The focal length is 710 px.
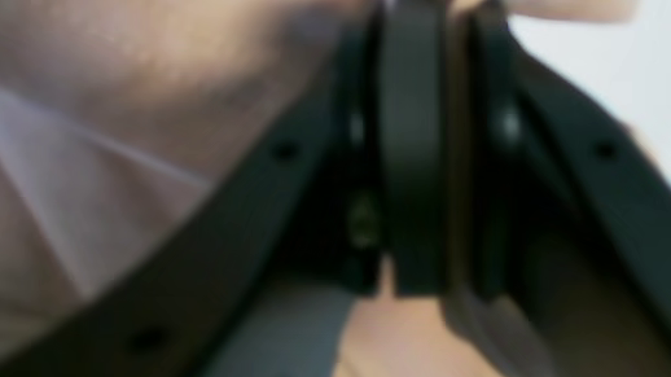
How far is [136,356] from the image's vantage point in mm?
62

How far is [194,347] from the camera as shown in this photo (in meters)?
0.062

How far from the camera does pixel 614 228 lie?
0.069 metres

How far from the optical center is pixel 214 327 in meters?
0.064

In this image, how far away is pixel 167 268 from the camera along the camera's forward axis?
0.235 ft

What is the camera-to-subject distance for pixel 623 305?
6.7 centimetres
